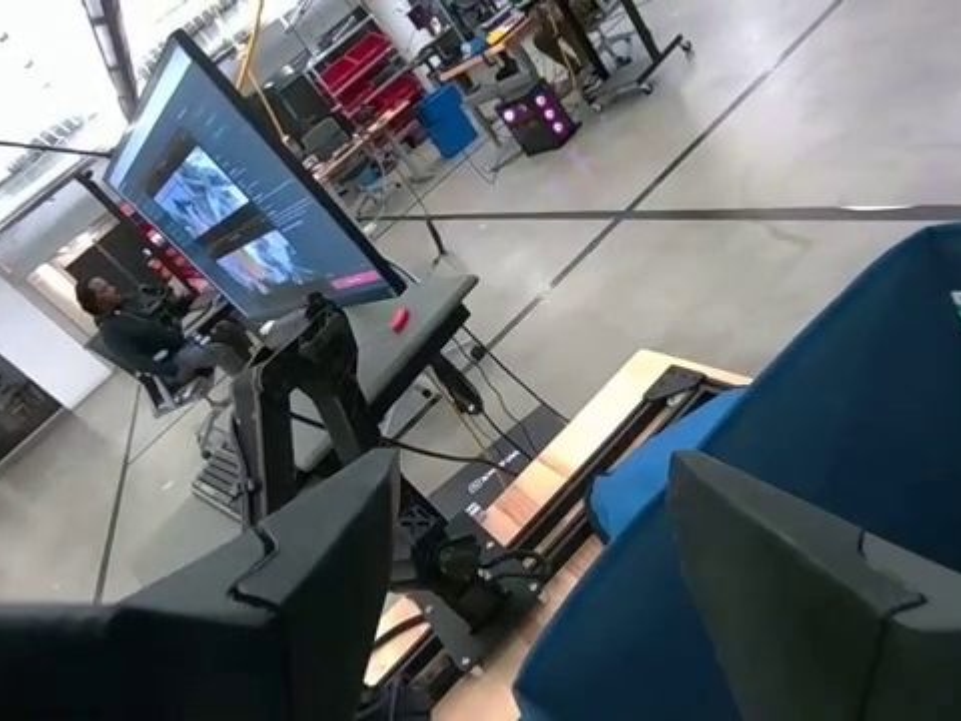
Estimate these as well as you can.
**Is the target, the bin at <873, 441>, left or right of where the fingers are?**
right

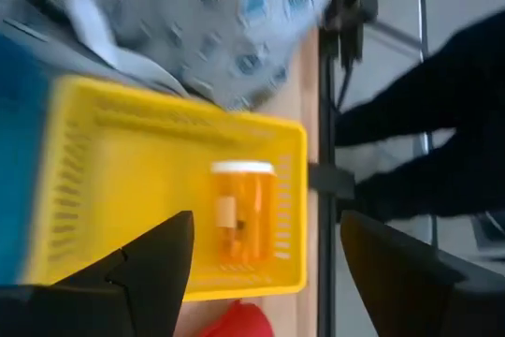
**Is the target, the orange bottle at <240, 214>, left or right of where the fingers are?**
left

